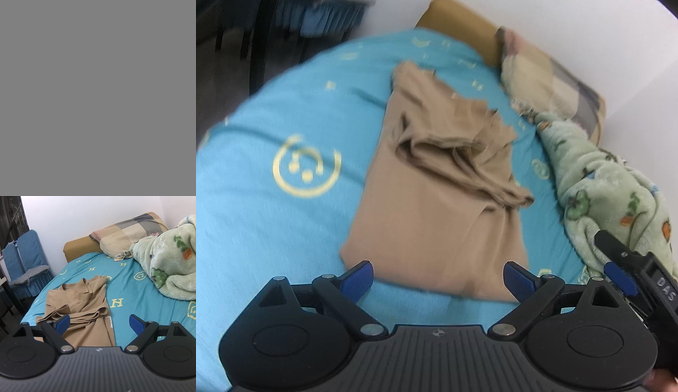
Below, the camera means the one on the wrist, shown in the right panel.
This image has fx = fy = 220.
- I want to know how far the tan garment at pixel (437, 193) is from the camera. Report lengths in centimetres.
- About 25.0 centimetres.
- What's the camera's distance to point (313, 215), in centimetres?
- I'd estimate 18.7 centimetres.
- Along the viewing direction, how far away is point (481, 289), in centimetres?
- Estimated at 24.1 centimetres.
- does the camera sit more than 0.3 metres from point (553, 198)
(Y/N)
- Y.
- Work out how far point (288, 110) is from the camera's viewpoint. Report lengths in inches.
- 8.6 inches or so.
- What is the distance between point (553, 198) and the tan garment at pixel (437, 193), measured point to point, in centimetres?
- It comes to 40.9 centimetres.
